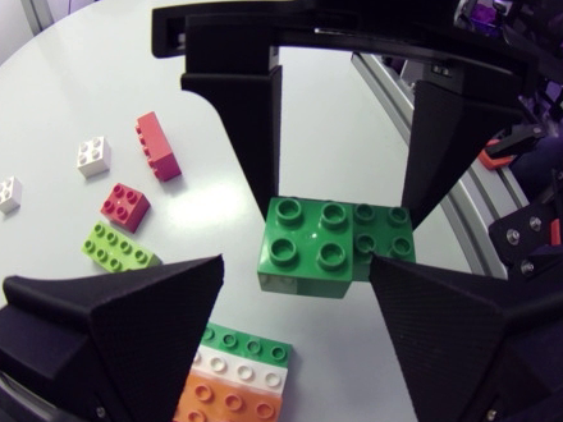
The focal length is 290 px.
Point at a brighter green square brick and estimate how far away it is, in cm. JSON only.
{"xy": [306, 251], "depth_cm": 9.5}
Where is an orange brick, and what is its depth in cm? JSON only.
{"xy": [215, 404], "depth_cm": 11.1}
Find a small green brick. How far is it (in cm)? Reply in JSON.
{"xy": [110, 248], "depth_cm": 18.8}
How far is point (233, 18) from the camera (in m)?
0.080
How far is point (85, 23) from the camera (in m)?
0.448
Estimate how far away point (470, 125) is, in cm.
9.1
